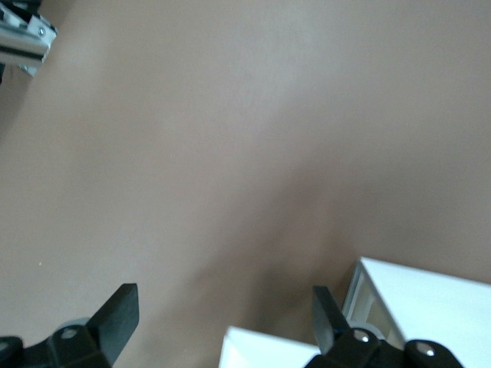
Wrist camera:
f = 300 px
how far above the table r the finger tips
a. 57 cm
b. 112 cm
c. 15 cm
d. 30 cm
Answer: d. 30 cm
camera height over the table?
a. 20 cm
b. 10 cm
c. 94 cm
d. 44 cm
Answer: d. 44 cm
